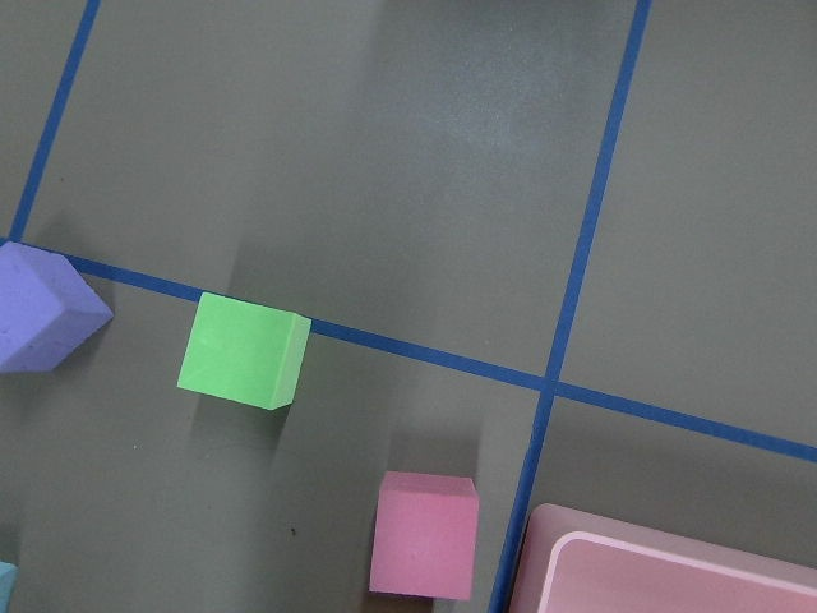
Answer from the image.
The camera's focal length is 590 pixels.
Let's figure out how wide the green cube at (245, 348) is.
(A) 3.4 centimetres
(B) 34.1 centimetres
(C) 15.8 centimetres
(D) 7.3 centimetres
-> D
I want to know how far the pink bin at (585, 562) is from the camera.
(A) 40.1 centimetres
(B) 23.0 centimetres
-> A
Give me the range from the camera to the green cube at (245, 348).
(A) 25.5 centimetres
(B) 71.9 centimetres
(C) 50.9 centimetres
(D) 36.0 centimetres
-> D
